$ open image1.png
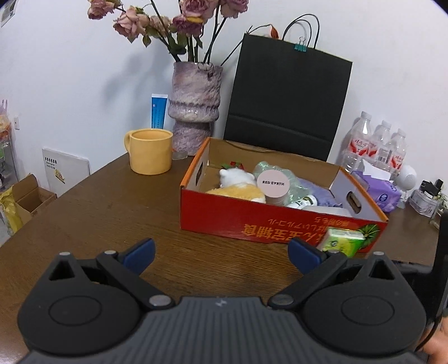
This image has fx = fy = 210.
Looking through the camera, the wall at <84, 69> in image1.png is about 0.581 m away.
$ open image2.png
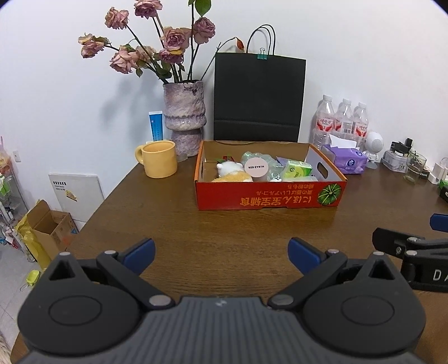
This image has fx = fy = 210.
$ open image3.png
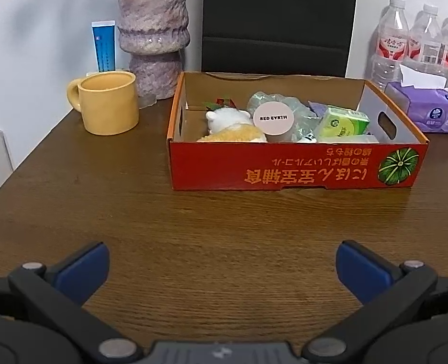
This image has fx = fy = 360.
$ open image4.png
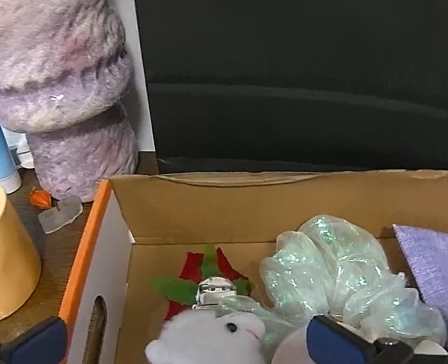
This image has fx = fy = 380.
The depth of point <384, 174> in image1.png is 0.443 m.
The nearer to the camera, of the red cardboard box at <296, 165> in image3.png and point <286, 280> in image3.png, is point <286, 280> in image3.png.
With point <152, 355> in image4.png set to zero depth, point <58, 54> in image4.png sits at 0.069 m.
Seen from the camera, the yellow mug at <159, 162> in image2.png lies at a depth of 0.521 m.
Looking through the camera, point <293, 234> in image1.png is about 0.276 m away.
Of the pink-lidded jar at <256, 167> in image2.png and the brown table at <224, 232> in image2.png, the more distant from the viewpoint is the pink-lidded jar.
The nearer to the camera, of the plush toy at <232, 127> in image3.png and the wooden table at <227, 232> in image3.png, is the wooden table.
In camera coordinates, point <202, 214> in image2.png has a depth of 0.419 m.
